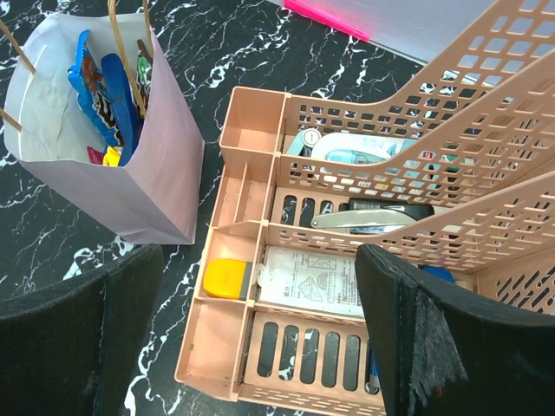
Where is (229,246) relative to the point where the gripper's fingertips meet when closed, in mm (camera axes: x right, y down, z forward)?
(-49, 25, 251)

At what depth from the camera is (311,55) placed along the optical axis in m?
0.534

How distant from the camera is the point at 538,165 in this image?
314mm

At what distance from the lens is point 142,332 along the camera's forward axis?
0.125m

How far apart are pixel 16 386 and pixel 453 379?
0.287 feet

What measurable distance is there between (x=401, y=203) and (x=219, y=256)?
221 mm

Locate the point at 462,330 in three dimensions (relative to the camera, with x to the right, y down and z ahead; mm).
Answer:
(38, 24, 69)

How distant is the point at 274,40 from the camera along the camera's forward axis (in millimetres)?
544

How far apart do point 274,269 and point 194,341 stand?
0.121 meters

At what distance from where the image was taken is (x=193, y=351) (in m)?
0.379

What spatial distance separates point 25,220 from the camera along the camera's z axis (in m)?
0.435

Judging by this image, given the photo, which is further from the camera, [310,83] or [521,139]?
[310,83]

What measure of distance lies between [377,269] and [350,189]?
31.6cm

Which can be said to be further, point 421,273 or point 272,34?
point 272,34

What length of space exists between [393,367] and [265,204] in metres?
0.255

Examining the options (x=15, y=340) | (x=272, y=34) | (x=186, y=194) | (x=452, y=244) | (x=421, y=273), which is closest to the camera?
(x=15, y=340)

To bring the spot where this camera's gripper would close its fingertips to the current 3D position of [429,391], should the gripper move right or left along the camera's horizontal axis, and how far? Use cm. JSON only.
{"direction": "right", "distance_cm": 4.6}

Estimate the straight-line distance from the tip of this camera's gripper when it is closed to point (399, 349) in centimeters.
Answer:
7.0

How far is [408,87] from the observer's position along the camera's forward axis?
1.166 feet

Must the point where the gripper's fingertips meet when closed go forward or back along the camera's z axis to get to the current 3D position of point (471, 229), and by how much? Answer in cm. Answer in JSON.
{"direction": "forward", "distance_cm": 12.6}

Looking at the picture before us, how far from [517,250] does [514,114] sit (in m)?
0.123

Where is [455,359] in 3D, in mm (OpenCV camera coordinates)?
(38, 31, 72)

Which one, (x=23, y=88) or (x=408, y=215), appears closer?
(x=23, y=88)

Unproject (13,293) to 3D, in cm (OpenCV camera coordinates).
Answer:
(-31.6, 9.8, 40.3)

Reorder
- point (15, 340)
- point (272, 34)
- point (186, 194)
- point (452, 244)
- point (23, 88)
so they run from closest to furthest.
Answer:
1. point (15, 340)
2. point (23, 88)
3. point (452, 244)
4. point (186, 194)
5. point (272, 34)

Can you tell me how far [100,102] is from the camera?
318 millimetres

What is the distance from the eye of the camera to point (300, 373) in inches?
14.71
